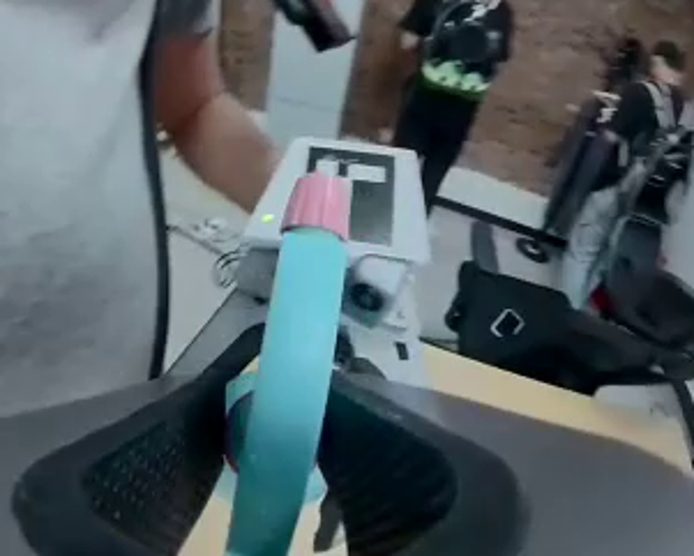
1. The spot at (x=277, y=35) and the spot at (x=552, y=121): which of them is farther from the lens?
A) the spot at (x=552, y=121) B) the spot at (x=277, y=35)
A)
2. Which is closest to the camera between the spot at (x=298, y=65) and the spot at (x=360, y=95)?
A) the spot at (x=360, y=95) B) the spot at (x=298, y=65)
B)
3. which one closer to camera, the spot at (x=321, y=100) or the spot at (x=508, y=118)?
A) the spot at (x=321, y=100) B) the spot at (x=508, y=118)
A)
4. Estimate the camera's range to the spot at (x=224, y=33).
A) 0.57 metres B) 0.28 metres C) 1.17 metres D) 2.38 metres
D)
